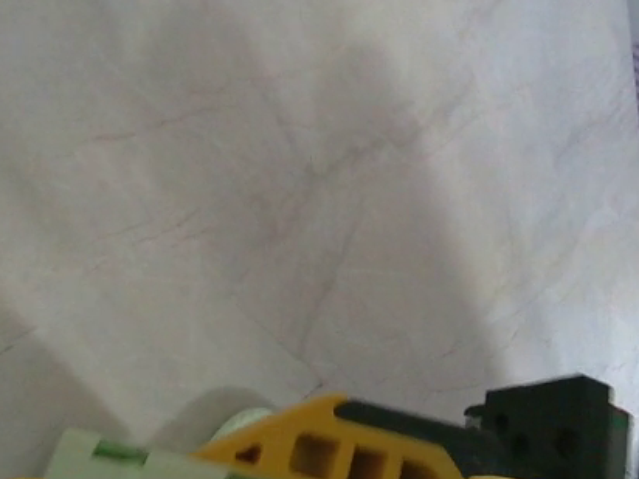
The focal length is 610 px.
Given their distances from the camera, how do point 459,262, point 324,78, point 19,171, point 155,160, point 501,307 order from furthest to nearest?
1. point 501,307
2. point 459,262
3. point 324,78
4. point 155,160
5. point 19,171

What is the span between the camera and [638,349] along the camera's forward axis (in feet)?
1.819

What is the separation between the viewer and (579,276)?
1.484 feet

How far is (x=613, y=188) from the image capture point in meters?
0.524

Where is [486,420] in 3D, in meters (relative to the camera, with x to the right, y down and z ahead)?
(0.047, 0.051, 0.174)

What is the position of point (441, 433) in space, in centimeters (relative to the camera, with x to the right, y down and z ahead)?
(2.7, 4.3, 13.6)

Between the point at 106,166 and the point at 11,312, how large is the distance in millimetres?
50

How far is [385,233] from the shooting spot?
276 mm

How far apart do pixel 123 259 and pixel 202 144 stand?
1.93 inches

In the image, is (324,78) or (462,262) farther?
(462,262)

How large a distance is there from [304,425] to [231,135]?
4.38 inches

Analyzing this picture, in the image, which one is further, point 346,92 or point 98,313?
point 346,92

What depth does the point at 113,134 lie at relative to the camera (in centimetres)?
17.5

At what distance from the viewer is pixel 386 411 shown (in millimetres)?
138

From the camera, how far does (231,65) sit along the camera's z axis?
0.700 feet

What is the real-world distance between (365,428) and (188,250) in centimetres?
8.6

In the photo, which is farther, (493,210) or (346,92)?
(493,210)

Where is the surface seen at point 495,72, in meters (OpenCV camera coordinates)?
(0.100, -0.096, 0.371)

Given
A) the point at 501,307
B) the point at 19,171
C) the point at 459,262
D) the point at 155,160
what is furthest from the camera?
the point at 501,307

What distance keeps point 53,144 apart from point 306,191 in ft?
0.335

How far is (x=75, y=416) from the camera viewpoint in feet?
0.517

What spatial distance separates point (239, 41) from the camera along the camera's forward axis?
0.217m

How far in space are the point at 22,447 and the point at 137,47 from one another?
0.393 feet
